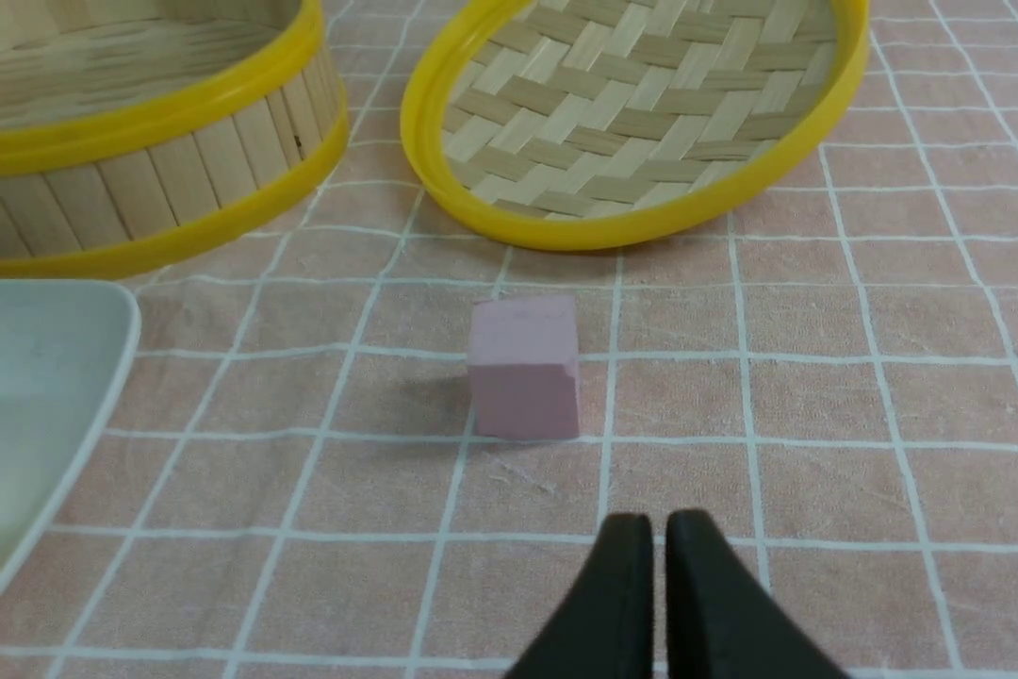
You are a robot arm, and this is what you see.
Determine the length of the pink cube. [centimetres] 4.9 centimeters.
